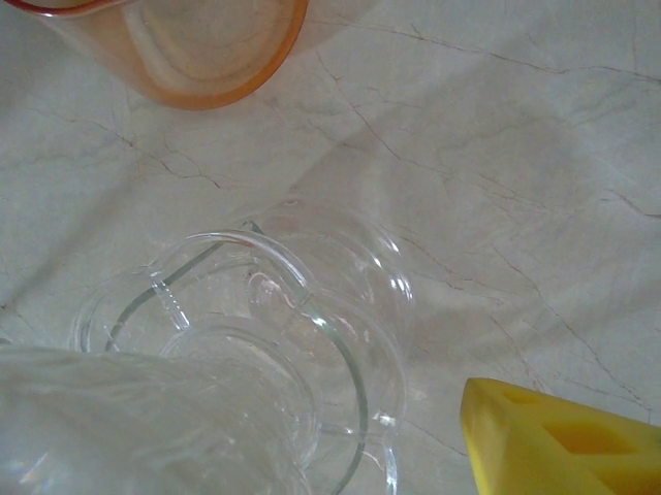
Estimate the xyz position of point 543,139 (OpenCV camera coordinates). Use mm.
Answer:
(93, -46, 171)

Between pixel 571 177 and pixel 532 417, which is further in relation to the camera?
pixel 571 177

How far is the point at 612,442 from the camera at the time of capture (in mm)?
66

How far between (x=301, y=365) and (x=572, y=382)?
128 mm

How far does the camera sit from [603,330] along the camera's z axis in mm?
181

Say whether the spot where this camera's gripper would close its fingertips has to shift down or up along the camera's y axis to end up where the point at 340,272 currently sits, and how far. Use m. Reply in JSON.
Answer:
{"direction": "up", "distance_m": 0.024}

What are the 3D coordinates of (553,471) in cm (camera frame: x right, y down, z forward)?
(3.3, 3.2, 5.8)

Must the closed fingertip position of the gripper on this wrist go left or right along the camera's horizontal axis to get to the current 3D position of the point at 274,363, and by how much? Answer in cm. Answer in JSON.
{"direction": "left", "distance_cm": 2.7}

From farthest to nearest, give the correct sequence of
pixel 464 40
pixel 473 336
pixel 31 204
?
pixel 31 204
pixel 473 336
pixel 464 40

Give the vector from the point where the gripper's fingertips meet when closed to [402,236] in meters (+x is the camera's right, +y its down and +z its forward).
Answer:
(0.034, -0.041, 0.097)

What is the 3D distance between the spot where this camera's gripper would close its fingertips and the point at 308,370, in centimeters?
10.8

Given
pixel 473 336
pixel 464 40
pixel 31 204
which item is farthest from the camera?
pixel 31 204

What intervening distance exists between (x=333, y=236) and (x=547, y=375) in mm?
121

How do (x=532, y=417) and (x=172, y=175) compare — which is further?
(x=172, y=175)

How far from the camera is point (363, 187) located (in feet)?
0.62

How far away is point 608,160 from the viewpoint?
0.550 feet

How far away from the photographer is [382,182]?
0.612 ft

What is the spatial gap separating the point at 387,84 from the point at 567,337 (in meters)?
0.14

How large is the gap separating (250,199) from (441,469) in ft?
0.56

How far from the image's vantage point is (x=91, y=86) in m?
0.20

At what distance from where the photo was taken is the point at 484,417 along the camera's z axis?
3.19 inches

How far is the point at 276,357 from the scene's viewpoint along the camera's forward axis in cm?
20.2

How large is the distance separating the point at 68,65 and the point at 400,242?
0.19 metres

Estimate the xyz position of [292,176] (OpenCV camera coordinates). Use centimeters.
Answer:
(-1.6, -3.4, 19.4)

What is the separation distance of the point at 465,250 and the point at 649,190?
7.7 centimetres

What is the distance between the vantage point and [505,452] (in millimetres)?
72
